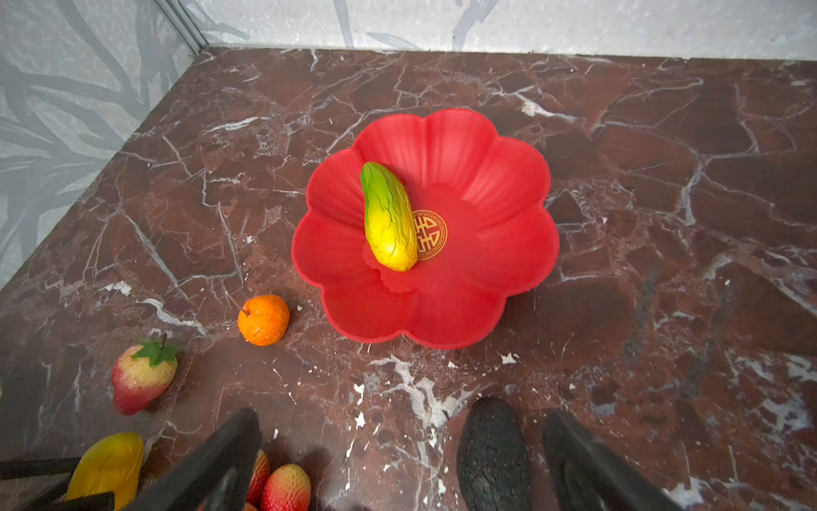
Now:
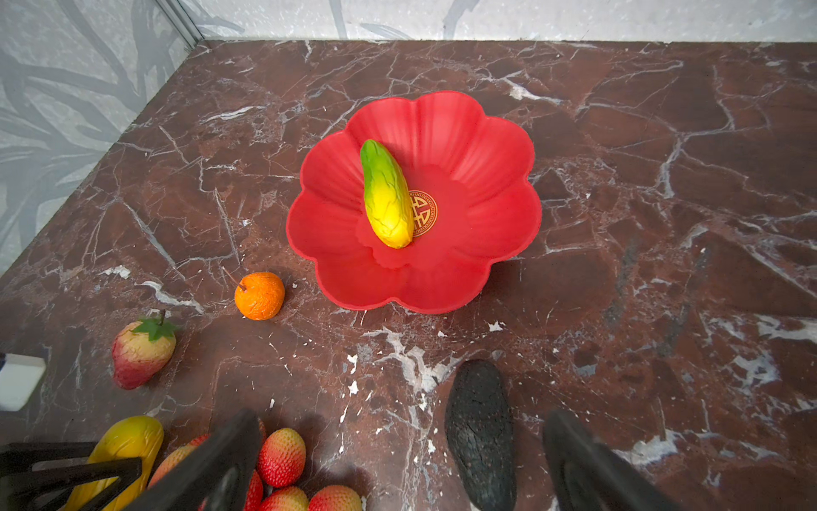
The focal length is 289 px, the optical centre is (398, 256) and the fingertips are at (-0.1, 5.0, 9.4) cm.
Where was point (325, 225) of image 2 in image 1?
[332, 247]
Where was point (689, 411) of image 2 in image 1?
[715, 457]
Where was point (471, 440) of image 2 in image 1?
[486, 490]
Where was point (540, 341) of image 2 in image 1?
[556, 376]
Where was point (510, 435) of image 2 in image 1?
[527, 485]
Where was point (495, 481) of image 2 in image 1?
out of view
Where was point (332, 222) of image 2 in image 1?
[339, 243]
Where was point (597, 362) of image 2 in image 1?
[616, 400]
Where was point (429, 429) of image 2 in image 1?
[439, 467]
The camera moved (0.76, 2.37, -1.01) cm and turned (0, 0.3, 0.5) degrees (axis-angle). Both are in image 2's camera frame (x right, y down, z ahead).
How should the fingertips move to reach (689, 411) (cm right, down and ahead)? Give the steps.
Same point in image 1: (715, 457)
Lens distortion: small
With the camera's turn undone = (715, 457) rotated by (0, -0.3, -0.5) degrees = (713, 453)
Disparity in y = 453 - 411 = 42 px
Pixels from centre = 453 - 256 = 197 px
Depth = (focal length * move down - pixels from centre * move ahead) / disparity = (289 * 2.37 - 197 * (-1.01)) / 42 = (684.93 - (-198.97)) / 42 = 883.9 / 42 = 21.0 cm
Right of the camera: about 21.3 cm
Down from the camera: about 10.6 cm
From the fingertips = (right, down, depth) - fingertips = (21.3, 10.6, 21.0) - (-0.1, 5.0, 9.4) = (21.4, 5.6, 11.6) cm
If I closed now, would that point be between the fingertips? no
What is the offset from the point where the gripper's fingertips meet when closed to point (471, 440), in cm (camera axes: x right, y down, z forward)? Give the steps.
Same point in image 1: (486, 490)
Lens distortion: small
With the camera's turn undone = (486, 490) rotated by (0, -0.3, -0.5) degrees = (486, 489)
Disparity in y = 489 - 440 = 49 px
Pixels from centre = 489 - 256 = 233 px
Depth = (focal length * move down - pixels from centre * move ahead) / disparity = (289 * 2.37 - 233 * (-1.01)) / 49 = (684.93 - (-235.33)) / 49 = 920.26 / 49 = 18.8 cm
Right of the camera: about 4.8 cm
Down from the camera: about 11.2 cm
From the fingertips = (right, down, depth) - fingertips = (4.8, 11.2, 18.8) - (-0.1, 5.0, 9.4) = (4.9, 6.2, 9.4) cm
If I closed now, would that point be between the fingertips? no
